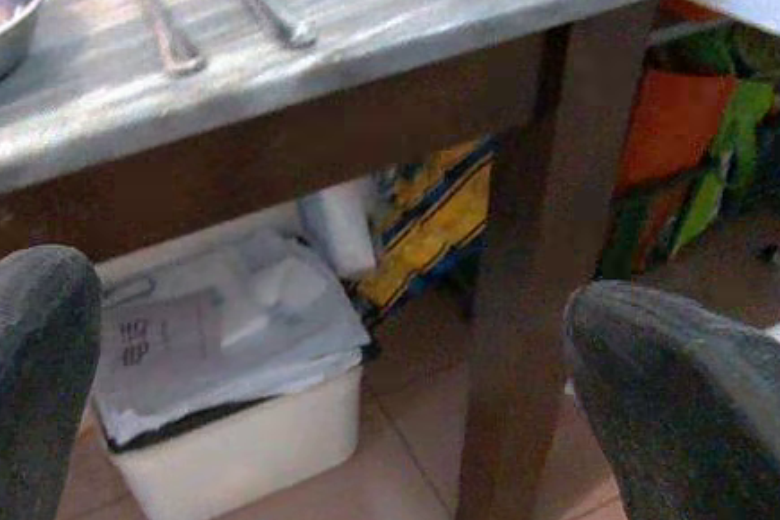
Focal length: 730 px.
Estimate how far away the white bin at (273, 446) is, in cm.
87.9
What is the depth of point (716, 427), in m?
0.071
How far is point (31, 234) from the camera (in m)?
0.327
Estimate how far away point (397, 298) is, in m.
1.015
